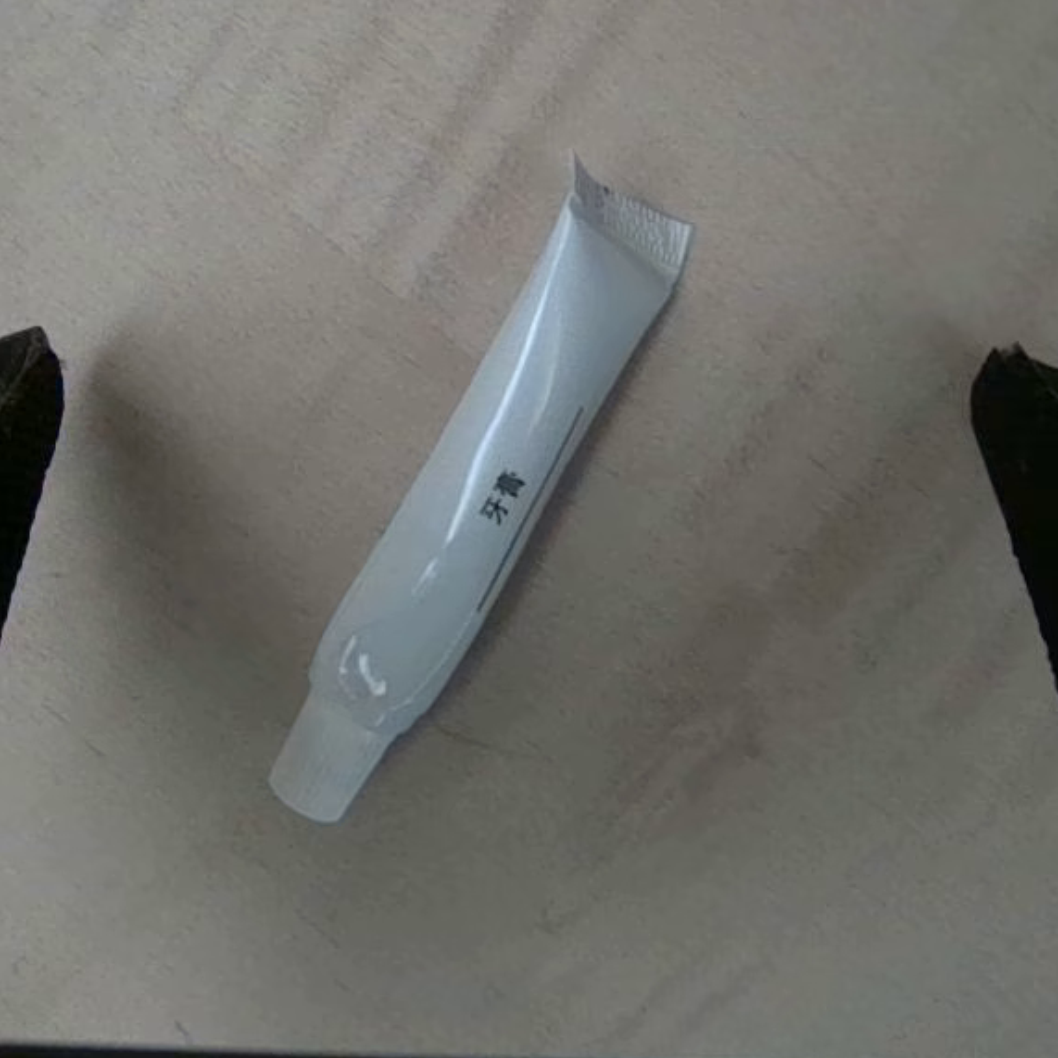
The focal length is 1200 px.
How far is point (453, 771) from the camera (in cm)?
13.3
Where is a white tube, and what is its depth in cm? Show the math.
Location: (597, 291)
Edges: (311, 818), (635, 199)
Size in pixels = √((635 − 311)² + (818 − 199)²) = 699 px
Actual size ≈ 7.3 cm
Distance = focal length × actual size / size in pixels = 1200 × 7.3 / 699 = 12.5 cm
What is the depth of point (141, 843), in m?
0.135
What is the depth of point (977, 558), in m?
0.126
